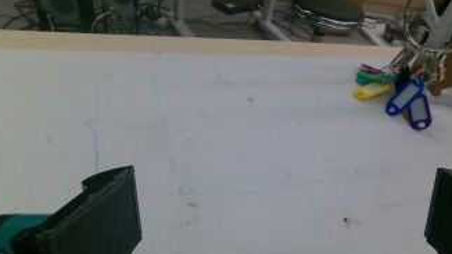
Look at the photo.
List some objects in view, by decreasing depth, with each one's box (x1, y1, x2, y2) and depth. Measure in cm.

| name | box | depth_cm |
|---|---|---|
| green key tag | [356, 71, 395, 83] | 37.9 |
| yellow key tag | [354, 82, 392, 100] | 36.4 |
| blue key tag | [406, 94, 433, 130] | 33.6 |
| blue key tag | [385, 79, 424, 115] | 33.2 |

